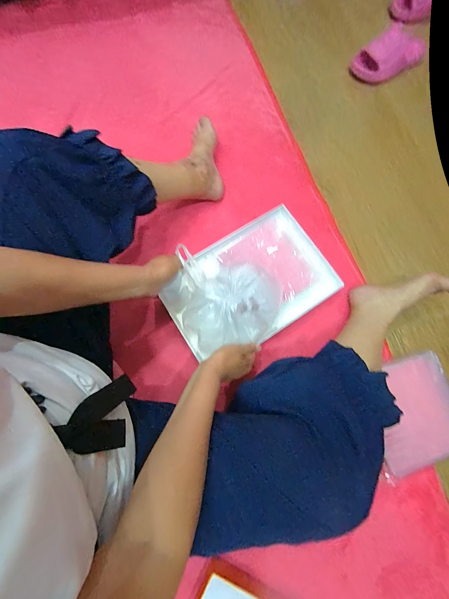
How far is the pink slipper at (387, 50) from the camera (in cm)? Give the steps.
Edge pixels: (358, 80), (413, 35)
Real span across the view ≈ 22.3 cm
Span in pixels = sqrt((413 - 358)^2 + (80 - 35)^2) = 71 px
Focal length ≈ 240 px
Distance = focal length * real span / span in pixels = 240 * 22.3 / 71 = 75.4 cm
